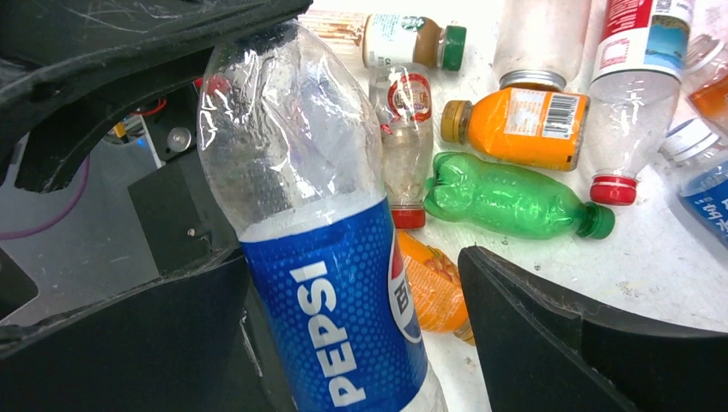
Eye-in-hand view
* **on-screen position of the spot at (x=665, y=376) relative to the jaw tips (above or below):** below
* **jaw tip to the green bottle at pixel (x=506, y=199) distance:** 20 centimetres
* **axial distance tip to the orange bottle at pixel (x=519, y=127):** 16 centimetres
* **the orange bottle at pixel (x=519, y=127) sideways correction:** 13 centimetres right
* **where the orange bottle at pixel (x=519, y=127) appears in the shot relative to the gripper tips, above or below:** above
